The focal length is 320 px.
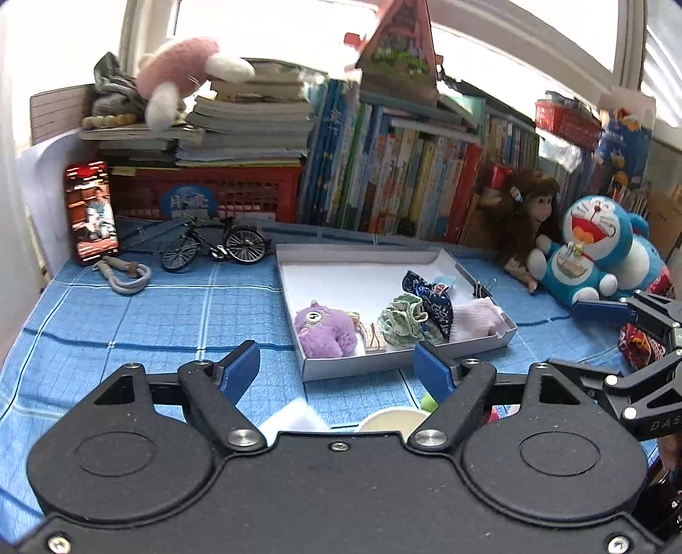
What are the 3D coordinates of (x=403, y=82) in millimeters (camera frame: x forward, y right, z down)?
(520, 120, -352)

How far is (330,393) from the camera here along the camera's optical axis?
300 millimetres

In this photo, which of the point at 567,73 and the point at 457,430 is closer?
the point at 457,430

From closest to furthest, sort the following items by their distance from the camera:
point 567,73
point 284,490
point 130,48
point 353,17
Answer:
point 284,490, point 130,48, point 353,17, point 567,73

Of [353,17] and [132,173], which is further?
[353,17]

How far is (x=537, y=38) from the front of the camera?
0.56m

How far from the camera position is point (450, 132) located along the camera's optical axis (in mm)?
561

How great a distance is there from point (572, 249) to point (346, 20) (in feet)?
2.26

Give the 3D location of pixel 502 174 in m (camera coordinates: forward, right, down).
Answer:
(0.601, 0.351, -0.202)

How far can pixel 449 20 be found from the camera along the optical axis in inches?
21.81

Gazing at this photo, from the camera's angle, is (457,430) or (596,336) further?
(596,336)

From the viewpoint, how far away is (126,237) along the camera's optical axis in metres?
0.45

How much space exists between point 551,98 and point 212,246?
87.9 centimetres

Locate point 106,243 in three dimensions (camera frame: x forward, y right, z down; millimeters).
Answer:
(406, -370, -41)

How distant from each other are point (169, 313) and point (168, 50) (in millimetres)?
395

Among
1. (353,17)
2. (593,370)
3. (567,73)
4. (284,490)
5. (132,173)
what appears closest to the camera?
(284,490)

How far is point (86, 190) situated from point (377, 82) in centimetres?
52.4

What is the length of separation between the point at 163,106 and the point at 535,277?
0.72 m

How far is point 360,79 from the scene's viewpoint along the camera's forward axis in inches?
19.01

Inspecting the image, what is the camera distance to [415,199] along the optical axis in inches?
25.55

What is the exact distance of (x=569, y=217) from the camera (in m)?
0.53

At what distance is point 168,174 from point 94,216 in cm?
14.1

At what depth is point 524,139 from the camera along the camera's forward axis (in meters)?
0.63
